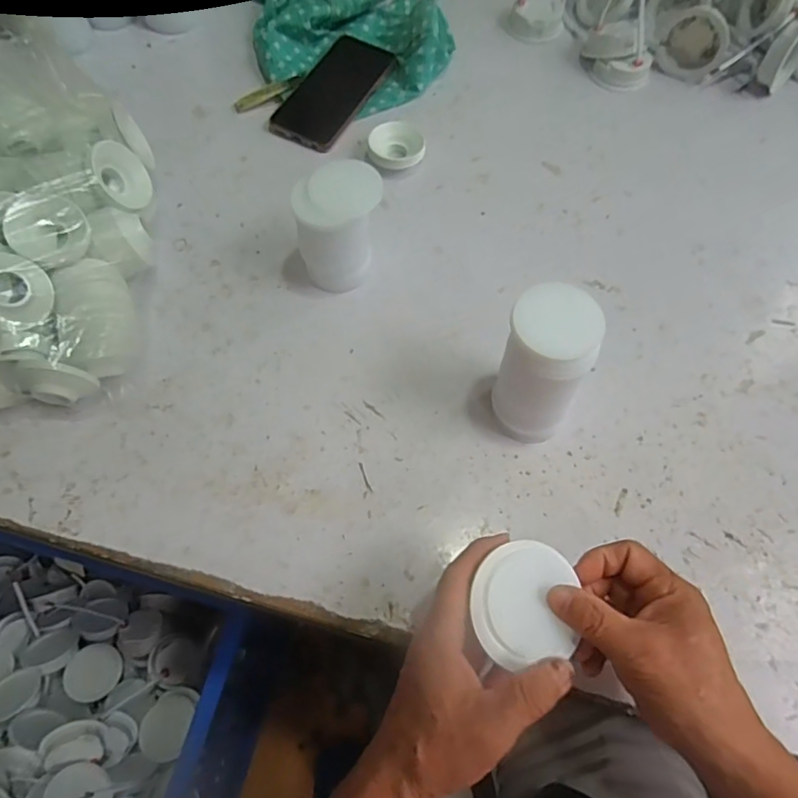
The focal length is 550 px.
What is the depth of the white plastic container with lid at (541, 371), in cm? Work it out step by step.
Opposite edges: (567, 283), (528, 442)
True size parallel to the image plane ≈ 12.1 cm
Size in the image = √((567 − 528)² + (442 − 283)²) = 164 px
Depth = focal length × true size ÷ size in the image = 550 × 12.1 ÷ 164 = 40.6 cm
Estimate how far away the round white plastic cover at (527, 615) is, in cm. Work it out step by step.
Opposite edges: (517, 540), (517, 672)
True size parallel to the image plane ≈ 7.6 cm
Size in the image = 672 − 540 = 132 px
Depth = focal length × true size ÷ size in the image = 550 × 7.6 ÷ 132 = 31.7 cm
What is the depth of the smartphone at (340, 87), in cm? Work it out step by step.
Opposite edges: (369, 43), (292, 141)
True size parallel to the image plane ≈ 13.9 cm
Size in the image = √((369 − 292)² + (141 − 43)²) = 125 px
Depth = focal length × true size ÷ size in the image = 550 × 13.9 ÷ 125 = 61.2 cm
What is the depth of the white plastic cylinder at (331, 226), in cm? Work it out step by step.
Opposite edges: (336, 160), (336, 292)
True size parallel to the image plane ≈ 11.4 cm
Size in the image = 292 − 160 = 132 px
Depth = focal length × true size ÷ size in the image = 550 × 11.4 ÷ 132 = 47.5 cm
